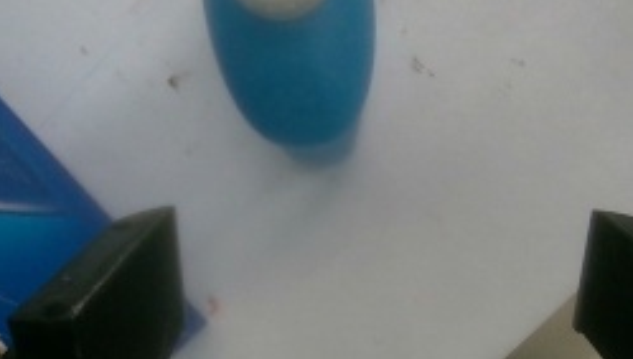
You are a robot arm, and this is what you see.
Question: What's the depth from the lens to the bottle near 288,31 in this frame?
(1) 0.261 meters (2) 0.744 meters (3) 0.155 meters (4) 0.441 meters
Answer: 3

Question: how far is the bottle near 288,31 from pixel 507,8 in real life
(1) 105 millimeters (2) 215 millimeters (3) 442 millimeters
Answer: 2

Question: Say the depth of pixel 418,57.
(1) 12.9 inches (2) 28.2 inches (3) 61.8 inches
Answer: 1

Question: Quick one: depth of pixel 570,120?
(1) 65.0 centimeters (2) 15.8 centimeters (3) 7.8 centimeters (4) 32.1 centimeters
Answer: 4

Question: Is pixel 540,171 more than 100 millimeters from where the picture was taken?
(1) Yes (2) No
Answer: 1

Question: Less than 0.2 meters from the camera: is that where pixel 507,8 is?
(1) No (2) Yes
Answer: 1

